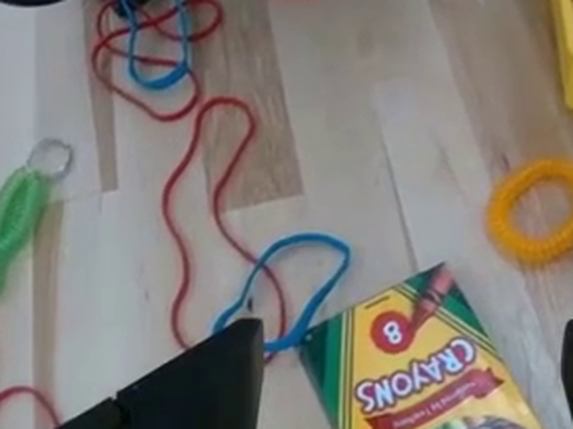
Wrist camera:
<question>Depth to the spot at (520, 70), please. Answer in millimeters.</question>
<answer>326 mm</answer>
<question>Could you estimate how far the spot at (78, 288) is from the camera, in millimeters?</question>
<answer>313 mm</answer>
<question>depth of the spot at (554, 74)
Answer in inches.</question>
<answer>13 in</answer>
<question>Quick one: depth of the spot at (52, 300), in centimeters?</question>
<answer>31 cm</answer>
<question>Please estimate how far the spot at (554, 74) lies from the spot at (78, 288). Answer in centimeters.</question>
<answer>26 cm</answer>
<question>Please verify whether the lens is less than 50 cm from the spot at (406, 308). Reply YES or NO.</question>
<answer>YES</answer>
